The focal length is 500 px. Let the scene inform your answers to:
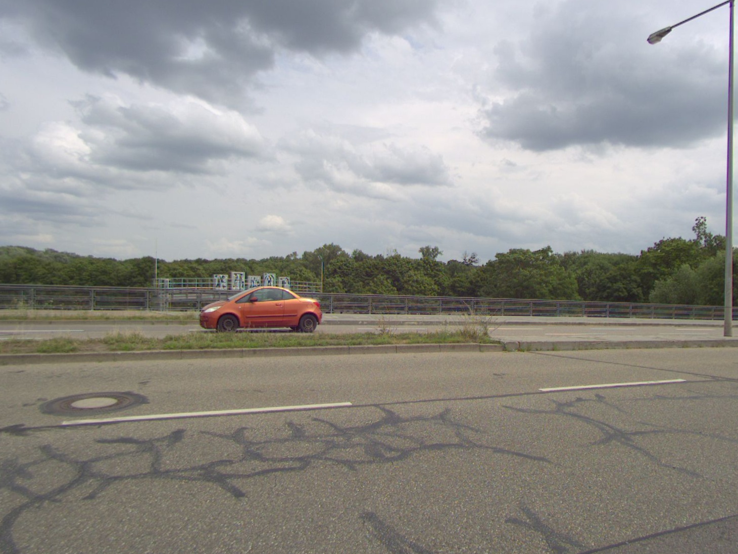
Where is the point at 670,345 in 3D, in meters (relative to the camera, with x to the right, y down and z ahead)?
(7.76, 1.70, 12.52)

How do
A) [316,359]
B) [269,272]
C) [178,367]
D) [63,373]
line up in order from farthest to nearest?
[269,272]
[316,359]
[178,367]
[63,373]

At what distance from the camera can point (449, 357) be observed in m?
9.37

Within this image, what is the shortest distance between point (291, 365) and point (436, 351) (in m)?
3.24

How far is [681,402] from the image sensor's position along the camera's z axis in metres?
6.47

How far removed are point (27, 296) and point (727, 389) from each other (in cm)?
2471

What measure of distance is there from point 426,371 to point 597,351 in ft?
16.9

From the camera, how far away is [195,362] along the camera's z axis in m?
8.11

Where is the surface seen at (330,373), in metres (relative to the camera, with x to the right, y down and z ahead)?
(-0.59, 1.43, 7.64)

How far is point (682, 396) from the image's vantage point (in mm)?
6663

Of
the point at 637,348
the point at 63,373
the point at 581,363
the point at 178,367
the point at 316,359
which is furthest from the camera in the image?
the point at 637,348

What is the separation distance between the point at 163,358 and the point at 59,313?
13.1 meters

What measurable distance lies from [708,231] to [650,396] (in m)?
74.1

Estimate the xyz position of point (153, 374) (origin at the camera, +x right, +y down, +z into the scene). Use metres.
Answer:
(-3.06, 1.33, 7.13)

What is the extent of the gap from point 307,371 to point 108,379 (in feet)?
8.98

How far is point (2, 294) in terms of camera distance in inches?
843

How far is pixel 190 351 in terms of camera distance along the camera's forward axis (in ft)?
27.9

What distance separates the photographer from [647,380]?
7.72 metres

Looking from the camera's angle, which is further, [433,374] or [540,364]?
[540,364]

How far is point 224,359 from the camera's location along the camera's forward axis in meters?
8.43

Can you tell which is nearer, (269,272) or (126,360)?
(126,360)

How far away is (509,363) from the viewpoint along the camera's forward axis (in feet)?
29.2

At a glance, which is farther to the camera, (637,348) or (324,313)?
(324,313)
